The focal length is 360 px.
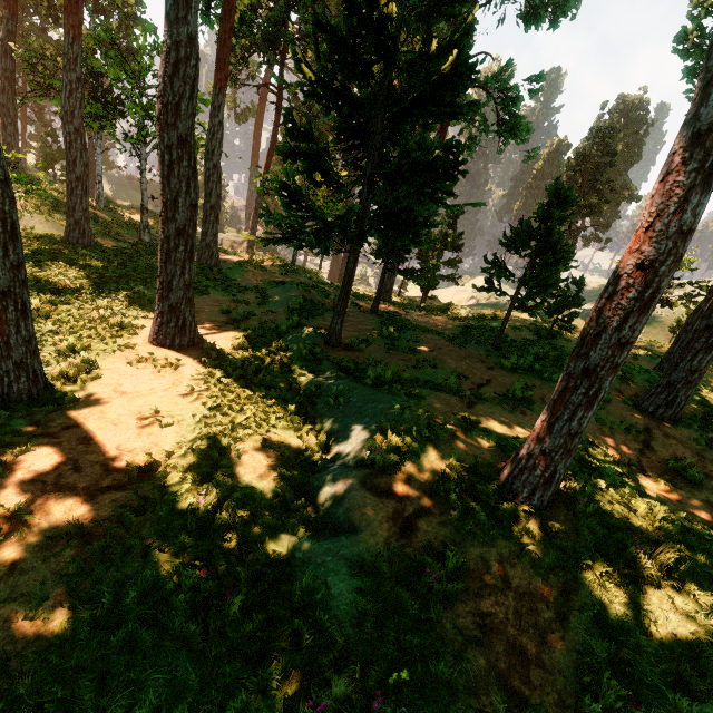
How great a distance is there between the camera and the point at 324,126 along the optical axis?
48.2m

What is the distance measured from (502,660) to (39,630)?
4.99 m

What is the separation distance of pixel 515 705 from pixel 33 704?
4.58 metres

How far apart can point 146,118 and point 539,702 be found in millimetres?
26362

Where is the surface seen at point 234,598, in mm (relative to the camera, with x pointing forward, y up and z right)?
(4352, -2958, -1489)

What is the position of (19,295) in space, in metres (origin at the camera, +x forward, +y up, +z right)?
(6.55, 1.12, -6.19)

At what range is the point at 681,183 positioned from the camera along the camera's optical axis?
3.97m

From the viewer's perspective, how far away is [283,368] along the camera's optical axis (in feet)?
35.0

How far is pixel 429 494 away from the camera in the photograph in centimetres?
593

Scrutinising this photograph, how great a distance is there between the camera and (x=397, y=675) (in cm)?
369

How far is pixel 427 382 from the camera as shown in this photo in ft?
33.8

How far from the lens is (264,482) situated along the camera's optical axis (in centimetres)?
633

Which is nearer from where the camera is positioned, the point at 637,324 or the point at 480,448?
the point at 637,324

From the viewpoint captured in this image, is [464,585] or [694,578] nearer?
[464,585]

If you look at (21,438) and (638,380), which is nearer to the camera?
(21,438)

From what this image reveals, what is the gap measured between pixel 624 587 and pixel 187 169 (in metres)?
11.9

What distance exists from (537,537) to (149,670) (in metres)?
5.08

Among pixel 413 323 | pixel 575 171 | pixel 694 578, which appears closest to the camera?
pixel 694 578

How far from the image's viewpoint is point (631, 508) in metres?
6.04

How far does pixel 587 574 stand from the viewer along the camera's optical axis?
4977mm

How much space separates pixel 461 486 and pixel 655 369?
1592 centimetres

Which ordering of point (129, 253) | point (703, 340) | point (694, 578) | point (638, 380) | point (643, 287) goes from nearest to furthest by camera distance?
point (643, 287) → point (694, 578) → point (703, 340) → point (638, 380) → point (129, 253)

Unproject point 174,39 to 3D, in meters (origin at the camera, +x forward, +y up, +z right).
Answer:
(8.04, 7.15, -4.11)
